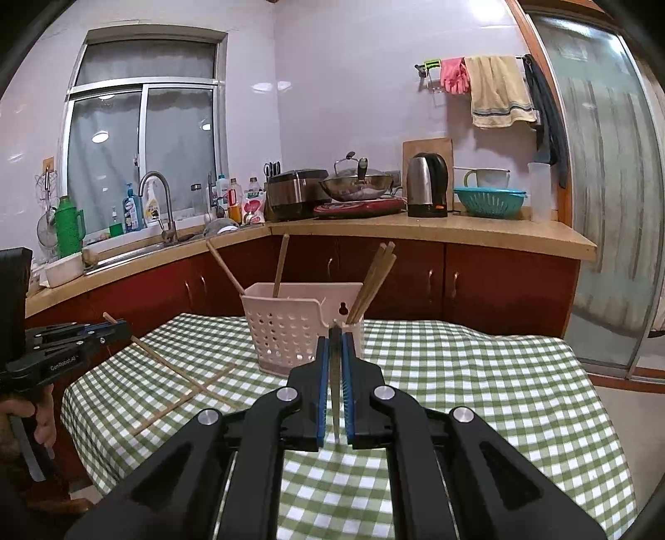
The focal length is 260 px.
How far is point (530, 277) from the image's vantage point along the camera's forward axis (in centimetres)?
48.0

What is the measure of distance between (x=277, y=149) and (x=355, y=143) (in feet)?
2.175

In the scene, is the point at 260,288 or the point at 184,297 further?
the point at 184,297

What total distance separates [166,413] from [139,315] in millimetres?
537

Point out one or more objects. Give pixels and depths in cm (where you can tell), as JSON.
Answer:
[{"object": "glass door", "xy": [602, 207]}, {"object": "pale pink perforated utensil holder", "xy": [297, 327], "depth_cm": 35.9}]

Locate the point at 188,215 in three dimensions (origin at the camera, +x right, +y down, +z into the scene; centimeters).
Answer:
(-90.0, -40.0, 135.4)

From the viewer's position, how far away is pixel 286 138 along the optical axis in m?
1.588

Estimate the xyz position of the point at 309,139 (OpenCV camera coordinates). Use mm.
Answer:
(-164, -917, 1473)

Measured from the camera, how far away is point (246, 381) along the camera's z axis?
1.286 ft

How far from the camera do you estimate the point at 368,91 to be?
1.105 m

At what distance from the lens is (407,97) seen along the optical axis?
0.999 m

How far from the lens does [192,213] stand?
138.7 cm

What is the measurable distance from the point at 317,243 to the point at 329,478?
30.36 inches

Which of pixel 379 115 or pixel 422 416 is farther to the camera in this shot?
pixel 379 115

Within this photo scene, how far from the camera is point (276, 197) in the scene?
112.7cm

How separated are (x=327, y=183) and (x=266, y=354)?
81.3 cm

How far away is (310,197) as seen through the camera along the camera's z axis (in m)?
1.130

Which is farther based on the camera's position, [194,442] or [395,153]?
[395,153]
